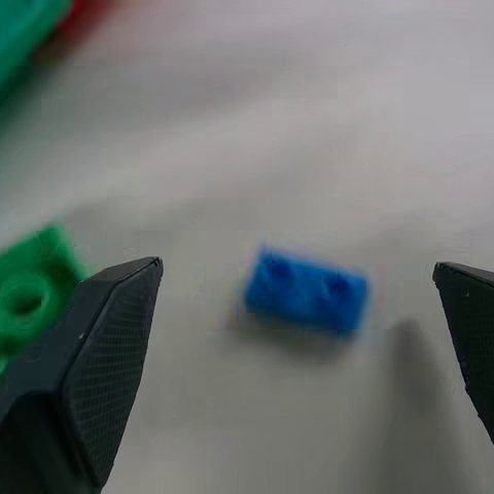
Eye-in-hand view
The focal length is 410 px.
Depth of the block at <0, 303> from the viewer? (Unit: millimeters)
106 millimeters, roughly.

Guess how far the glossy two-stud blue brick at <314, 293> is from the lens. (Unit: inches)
The camera is 4.4 inches from the glossy two-stud blue brick at <314, 293>.

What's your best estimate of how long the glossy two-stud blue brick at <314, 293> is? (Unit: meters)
It's 0.032 meters long.

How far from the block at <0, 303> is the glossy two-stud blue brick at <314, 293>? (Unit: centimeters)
Around 8.4 centimeters.

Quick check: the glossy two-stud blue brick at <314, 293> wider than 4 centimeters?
No.

